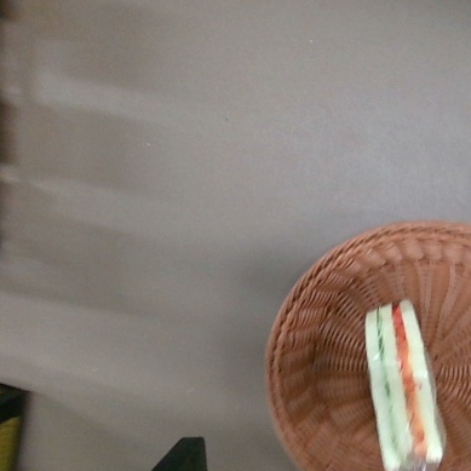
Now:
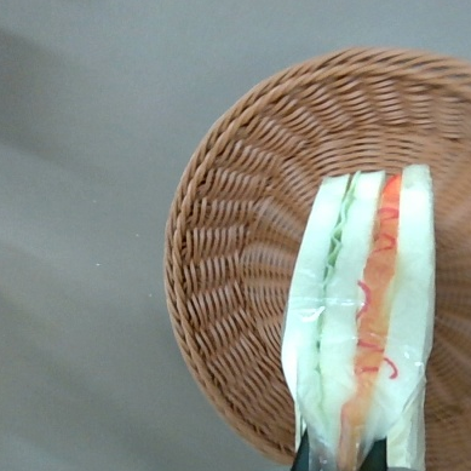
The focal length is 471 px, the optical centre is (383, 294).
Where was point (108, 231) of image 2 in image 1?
[198, 363]
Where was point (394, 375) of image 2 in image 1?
moved
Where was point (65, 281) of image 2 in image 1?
[163, 408]
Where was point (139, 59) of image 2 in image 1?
[214, 234]
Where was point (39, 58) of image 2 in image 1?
[132, 243]
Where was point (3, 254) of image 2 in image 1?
[106, 396]
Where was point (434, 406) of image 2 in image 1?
out of view
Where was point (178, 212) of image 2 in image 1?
[274, 347]
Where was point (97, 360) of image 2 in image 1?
hidden
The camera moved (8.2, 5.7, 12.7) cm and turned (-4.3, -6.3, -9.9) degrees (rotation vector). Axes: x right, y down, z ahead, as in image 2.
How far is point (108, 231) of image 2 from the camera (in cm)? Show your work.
In image 1: (198, 363)
Lens distortion: small
Corrected for the turn = (198, 363) rotated by (4.3, 6.3, 9.9) degrees = (251, 298)
Parallax in x = 251 - 108 = 143 px
Pixels from centre = 251 - 383 = -132 px
Depth = (focal length × move right - pixels from centre × move ahead) / parallax = (471 × 8.2 - (-132) × 12.7) / 143 = (3862.2 - (-1676.4)) / 143 = 5538.6 / 143 = 38.7 cm
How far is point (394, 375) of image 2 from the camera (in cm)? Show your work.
In image 1: it moved, so can't triangulate
Depth ≈ 15.1 cm
